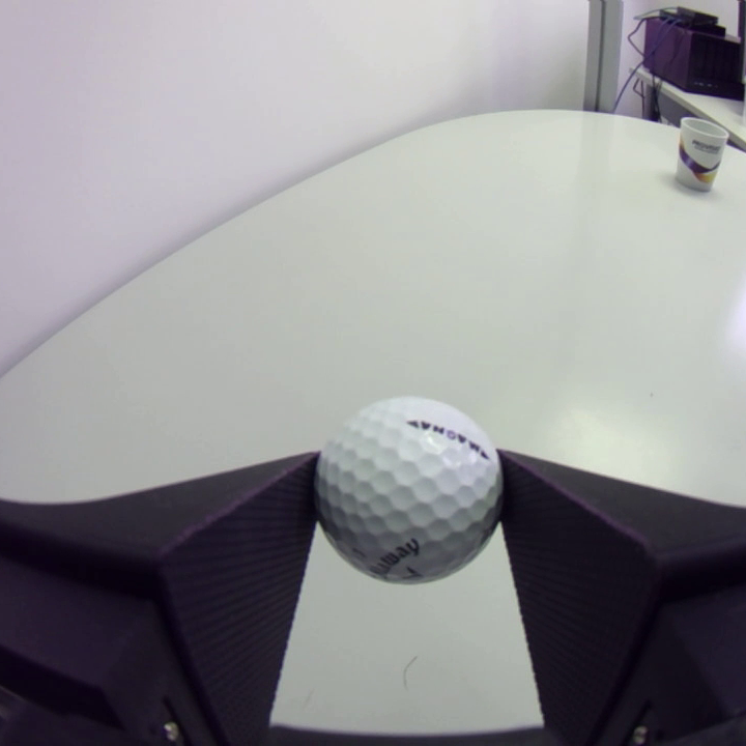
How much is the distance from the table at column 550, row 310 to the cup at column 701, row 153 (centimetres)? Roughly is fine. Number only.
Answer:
42
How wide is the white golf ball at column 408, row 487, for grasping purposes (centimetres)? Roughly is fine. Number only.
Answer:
5
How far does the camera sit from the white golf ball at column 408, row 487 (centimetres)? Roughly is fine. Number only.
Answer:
11
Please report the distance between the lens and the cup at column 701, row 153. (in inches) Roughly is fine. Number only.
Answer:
22
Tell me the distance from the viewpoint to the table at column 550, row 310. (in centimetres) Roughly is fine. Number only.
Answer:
44
